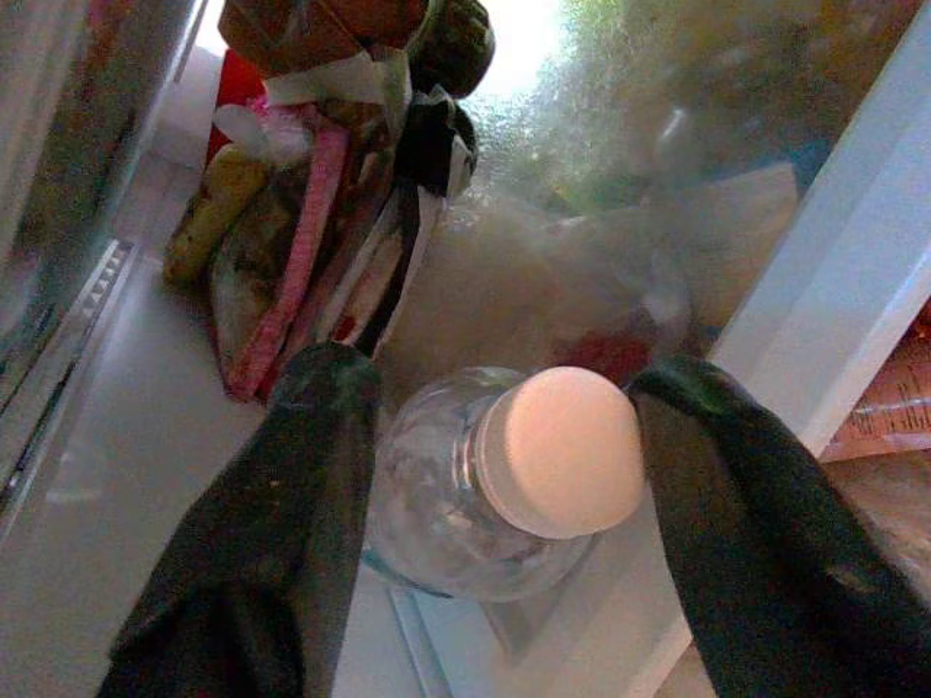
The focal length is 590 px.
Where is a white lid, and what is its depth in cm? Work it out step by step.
Position in the image: (557, 442)
Edges: (548, 370), (568, 536)
Apparent size = sqrt((568 - 548)^2 + (536 - 370)^2) = 167 px
True size ≈ 2.8 cm
Depth = focal length * true size / apparent size = 590 * 2.8 / 167 = 9.9 cm
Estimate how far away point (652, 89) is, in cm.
28.1
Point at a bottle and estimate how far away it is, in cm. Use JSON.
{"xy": [505, 466], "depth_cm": 9.7}
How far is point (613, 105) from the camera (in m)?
0.299
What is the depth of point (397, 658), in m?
0.201
